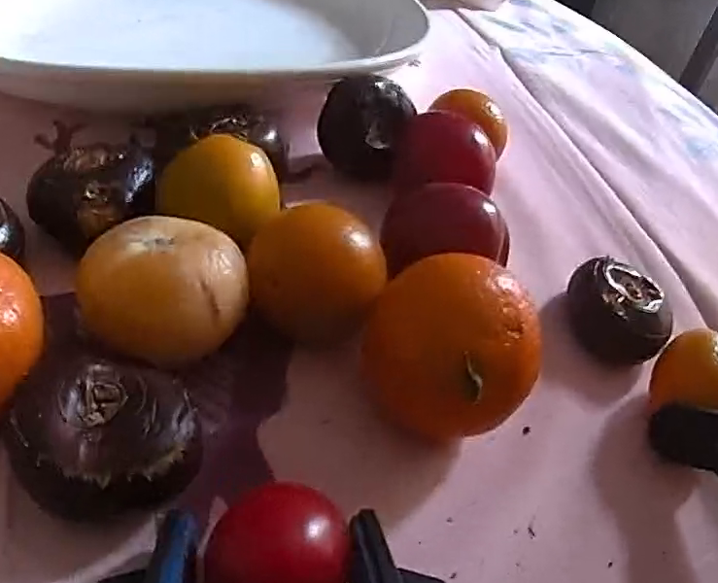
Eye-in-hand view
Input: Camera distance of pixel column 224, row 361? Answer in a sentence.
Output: The estimated depth of pixel column 224, row 361 from the camera is 154 millimetres.
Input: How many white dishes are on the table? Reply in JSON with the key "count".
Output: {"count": 1}
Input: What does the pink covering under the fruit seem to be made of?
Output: Fabric or thin plastic
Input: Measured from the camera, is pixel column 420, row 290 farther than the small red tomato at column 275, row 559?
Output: Yes.
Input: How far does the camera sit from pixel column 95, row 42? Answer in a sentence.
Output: Pixel column 95, row 42 is at a depth of 266 millimetres.
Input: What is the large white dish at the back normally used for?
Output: Holding or serving food
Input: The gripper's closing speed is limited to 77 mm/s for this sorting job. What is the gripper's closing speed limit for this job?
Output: The gripper's closing speed limit is 77 mm/s.
